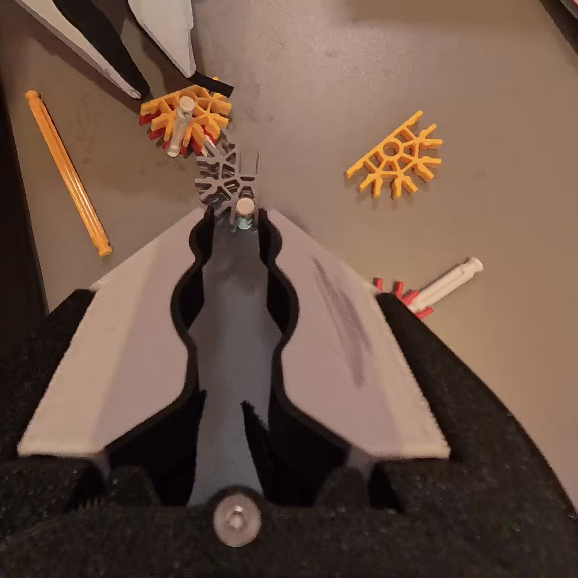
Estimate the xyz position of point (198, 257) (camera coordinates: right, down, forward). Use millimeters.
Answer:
(-24, -8, 104)

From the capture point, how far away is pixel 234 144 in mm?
150

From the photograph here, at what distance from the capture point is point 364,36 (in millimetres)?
173

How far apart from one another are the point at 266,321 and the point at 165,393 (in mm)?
100

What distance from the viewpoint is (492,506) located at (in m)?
0.063

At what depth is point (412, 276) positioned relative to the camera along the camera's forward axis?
16.9 centimetres

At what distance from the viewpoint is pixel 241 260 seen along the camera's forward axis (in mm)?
172

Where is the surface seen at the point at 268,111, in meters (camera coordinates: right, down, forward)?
(-0.010, -0.077, 0.173)

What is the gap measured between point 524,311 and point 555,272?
1.8 cm

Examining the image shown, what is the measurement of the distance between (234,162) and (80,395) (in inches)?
3.90

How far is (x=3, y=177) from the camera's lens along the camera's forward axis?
0.166m

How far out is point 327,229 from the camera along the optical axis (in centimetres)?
17.1

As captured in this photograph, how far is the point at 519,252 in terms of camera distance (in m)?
0.168

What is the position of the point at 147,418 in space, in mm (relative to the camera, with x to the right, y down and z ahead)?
(-23, 21, 67)

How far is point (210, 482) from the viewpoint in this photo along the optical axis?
0.554 ft
